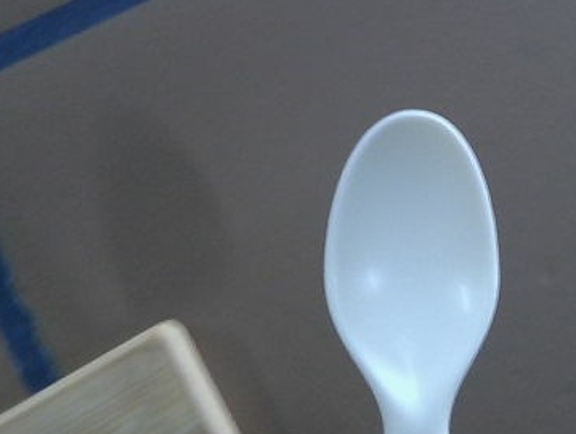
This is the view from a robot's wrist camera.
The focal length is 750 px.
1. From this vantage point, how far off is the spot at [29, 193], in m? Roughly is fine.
Approximately 0.22 m.
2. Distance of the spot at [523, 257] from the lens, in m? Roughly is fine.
Approximately 0.22 m.
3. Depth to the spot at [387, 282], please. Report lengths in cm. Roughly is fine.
Approximately 17 cm.
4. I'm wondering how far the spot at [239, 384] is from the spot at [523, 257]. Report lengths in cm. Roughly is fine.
Approximately 9 cm.
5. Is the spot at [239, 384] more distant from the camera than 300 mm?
No.
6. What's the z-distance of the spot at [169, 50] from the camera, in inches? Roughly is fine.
Approximately 9 in.
